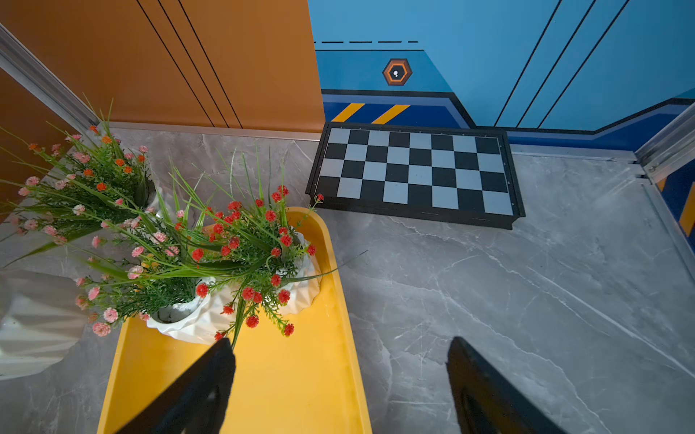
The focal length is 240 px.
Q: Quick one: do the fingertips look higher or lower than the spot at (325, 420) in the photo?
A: Higher.
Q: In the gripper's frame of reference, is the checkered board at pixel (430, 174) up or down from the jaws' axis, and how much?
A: Down: 3.3 cm.
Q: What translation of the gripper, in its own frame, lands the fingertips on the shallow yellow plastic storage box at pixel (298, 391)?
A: Left: 5.0 cm, down: 21.4 cm, forward: 10.5 cm.
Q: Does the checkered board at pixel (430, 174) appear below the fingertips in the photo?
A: No.
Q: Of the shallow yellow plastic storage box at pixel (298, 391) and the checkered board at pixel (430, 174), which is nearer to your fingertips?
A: The shallow yellow plastic storage box.
